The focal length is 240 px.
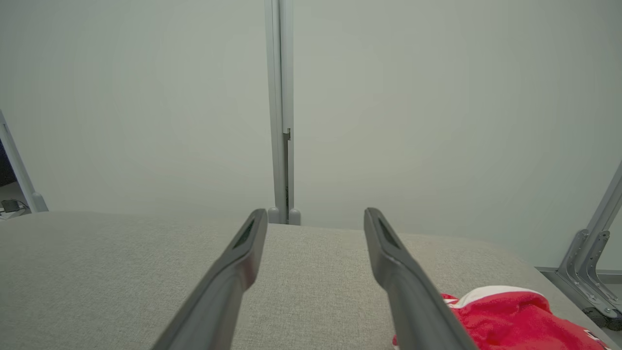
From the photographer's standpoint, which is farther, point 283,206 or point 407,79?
point 283,206

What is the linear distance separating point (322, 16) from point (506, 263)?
26.21 inches

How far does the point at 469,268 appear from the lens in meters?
0.36

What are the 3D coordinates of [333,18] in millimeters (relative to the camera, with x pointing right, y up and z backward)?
(56, 443, -594)

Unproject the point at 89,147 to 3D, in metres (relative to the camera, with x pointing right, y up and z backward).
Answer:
(-0.759, 0.162, -0.797)

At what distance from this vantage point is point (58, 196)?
888 millimetres

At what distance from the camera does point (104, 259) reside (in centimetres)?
34.5

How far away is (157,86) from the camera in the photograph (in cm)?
70.1

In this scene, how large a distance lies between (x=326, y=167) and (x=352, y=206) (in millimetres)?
154

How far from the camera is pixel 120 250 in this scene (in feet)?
1.21

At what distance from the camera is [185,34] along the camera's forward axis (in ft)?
2.10

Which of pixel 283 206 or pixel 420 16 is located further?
pixel 283 206

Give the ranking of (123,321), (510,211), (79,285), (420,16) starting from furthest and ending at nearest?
1. (510,211)
2. (420,16)
3. (79,285)
4. (123,321)

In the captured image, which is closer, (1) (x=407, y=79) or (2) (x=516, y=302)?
(2) (x=516, y=302)

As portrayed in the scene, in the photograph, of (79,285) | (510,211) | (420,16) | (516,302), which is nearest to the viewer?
(516,302)

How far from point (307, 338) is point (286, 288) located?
0.237ft

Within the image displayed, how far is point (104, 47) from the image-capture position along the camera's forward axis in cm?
67.3

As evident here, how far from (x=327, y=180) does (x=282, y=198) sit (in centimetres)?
16.5

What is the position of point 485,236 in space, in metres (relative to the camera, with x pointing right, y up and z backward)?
(0.561, -0.137, -0.756)

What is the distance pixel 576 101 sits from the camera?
0.59 metres

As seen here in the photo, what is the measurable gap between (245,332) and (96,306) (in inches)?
7.21

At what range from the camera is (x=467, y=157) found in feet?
2.22

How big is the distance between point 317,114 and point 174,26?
458 millimetres
